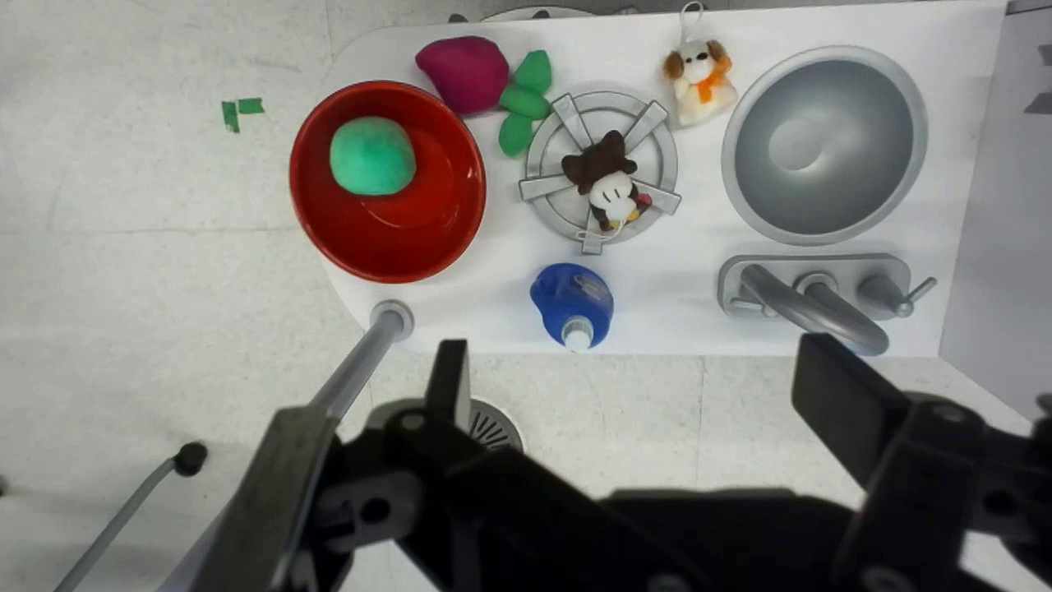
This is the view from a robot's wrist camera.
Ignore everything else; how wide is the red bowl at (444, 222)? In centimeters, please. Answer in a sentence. The real-world width of the red bowl at (444, 222) is close to 16.4 centimeters.
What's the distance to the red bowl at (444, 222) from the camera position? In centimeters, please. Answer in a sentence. The distance from the camera to the red bowl at (444, 222) is 54.2 centimeters.
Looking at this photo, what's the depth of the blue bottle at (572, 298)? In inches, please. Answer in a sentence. Looking through the camera, the blue bottle at (572, 298) is about 19.7 inches away.
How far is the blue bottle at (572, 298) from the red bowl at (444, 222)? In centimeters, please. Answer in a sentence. The segment joining the blue bottle at (572, 298) and the red bowl at (444, 222) has a length of 13.8 centimeters.
